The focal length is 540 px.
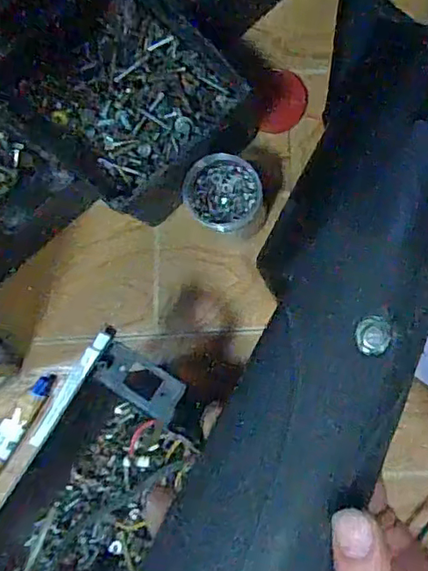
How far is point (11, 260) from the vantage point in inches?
24.73

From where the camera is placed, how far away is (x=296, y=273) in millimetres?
529

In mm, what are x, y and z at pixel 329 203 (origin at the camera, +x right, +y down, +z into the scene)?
(120, -86, 538)

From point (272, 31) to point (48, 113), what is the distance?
10.62 inches

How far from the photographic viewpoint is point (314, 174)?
0.542 m

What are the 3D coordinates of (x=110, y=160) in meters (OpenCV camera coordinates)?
(-0.097, -0.126, 0.540)

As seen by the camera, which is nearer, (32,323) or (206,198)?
(206,198)

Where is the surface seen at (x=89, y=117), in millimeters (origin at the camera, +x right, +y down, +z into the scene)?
(-120, -171, 546)

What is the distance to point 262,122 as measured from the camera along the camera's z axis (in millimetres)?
604

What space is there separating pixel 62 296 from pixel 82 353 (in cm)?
6.6

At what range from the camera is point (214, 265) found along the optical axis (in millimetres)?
608

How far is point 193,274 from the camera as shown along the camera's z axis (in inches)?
24.11

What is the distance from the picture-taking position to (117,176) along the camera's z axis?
1.793 feet

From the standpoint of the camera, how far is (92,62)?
55.3 centimetres

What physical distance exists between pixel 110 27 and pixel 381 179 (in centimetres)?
32.1

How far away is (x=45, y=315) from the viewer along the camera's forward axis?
0.642 m

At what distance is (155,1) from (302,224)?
1.003 ft

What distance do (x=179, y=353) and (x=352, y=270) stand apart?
0.204 metres
